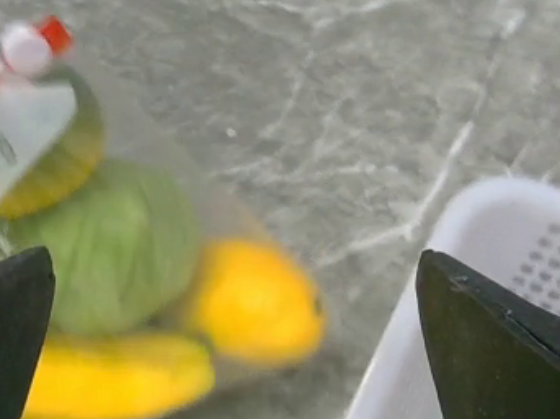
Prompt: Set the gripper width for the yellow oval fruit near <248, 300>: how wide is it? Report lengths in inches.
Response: 2.6 in

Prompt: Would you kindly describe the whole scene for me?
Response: A grey, marble-patterned surface with pale veins fills most of the view. On the left is a blurry group of yellow and green items that look like produce, with a white and red object above them. On the right is part of a white container with holes, and dark gripper fingers show at both lower edges.

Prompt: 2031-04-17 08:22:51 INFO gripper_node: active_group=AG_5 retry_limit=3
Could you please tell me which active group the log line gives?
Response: AG_5

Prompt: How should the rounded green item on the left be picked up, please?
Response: Gently, with a wide, light grip.

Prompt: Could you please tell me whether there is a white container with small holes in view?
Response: Yes, there is.

